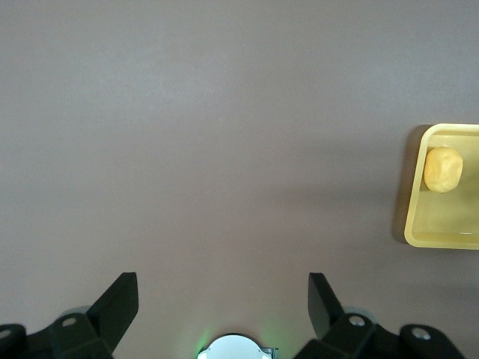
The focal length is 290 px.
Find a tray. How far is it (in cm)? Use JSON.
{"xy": [410, 224], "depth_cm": 61.3}
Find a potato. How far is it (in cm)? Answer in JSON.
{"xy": [443, 169], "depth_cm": 56.1}
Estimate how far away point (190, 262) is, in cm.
69.5
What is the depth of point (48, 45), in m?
0.590
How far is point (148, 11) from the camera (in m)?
0.562
